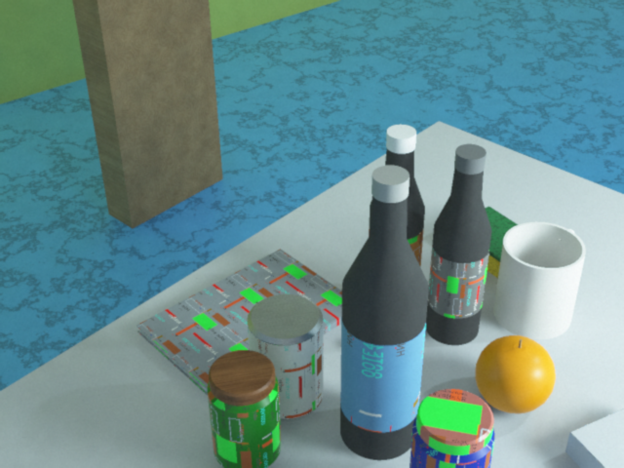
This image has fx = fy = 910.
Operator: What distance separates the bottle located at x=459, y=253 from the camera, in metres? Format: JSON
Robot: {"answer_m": 0.933}
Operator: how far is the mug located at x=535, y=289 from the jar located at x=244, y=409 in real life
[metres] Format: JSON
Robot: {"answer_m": 0.355}
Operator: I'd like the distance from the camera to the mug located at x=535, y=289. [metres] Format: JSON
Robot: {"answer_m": 0.974}
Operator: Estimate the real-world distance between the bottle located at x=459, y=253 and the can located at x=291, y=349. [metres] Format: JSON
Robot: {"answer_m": 0.206}
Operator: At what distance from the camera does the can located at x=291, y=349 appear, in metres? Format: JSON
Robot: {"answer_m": 0.860}
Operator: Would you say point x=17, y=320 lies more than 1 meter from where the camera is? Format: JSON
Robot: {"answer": true}
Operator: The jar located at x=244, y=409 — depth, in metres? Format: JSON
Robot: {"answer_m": 0.811}
